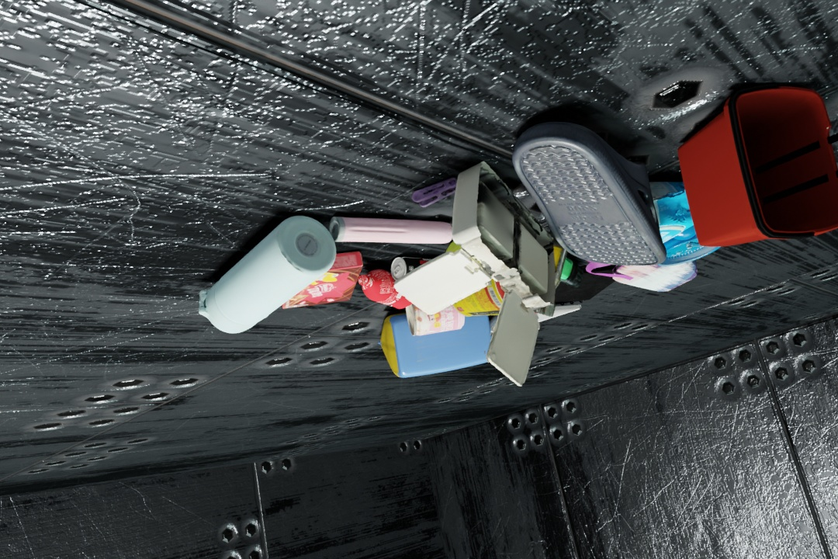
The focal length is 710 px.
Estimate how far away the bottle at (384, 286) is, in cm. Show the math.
Opposite edges: (371, 270), (397, 309)
Actual size across the line of sight ~ 6.1 cm
Size in pixels = sqrt((397 - 371)**2 + (309 - 270)**2) = 47 px
Depth = focal length * actual size / size in pixels = 710 * 6.1 / 47 = 92.1 cm
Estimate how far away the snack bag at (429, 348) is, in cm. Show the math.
Opposite edges: (380, 344), (489, 344)
Actual size across the line of sight ~ 18.2 cm
Size in pixels = 489 - 380 = 109 px
Depth = focal length * actual size / size in pixels = 710 * 18.2 / 109 = 118.6 cm
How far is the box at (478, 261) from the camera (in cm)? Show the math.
Opposite edges: (396, 281), (525, 382)
Actual size across the line of sight ~ 16.2 cm
Size in pixels = sqrt((525 - 396)**2 + (382 - 281)**2) = 164 px
Depth = focal length * actual size / size in pixels = 710 * 16.2 / 164 = 70.1 cm
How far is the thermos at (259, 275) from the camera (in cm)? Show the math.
Opposite edges: (214, 326), (327, 227)
Actual size across the line of sight ~ 16.2 cm
Size in pixels = sqrt((327 - 214)**2 + (326 - 227)**2) = 150 px
Depth = focal length * actual size / size in pixels = 710 * 16.2 / 150 = 76.7 cm
